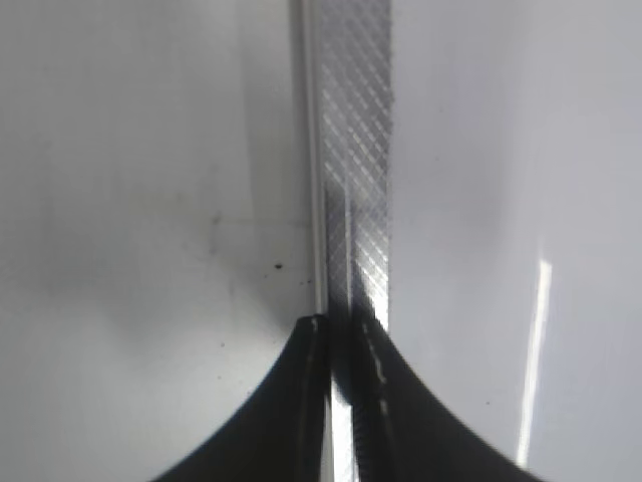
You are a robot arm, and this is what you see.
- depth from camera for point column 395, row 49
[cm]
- 10.8 cm.
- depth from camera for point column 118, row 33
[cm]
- 10.4 cm.
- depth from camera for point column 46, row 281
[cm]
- 11.5 cm.
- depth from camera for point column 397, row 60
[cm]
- 11.0 cm.
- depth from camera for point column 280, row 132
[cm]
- 11.2 cm.
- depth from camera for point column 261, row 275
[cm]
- 12.4 cm.
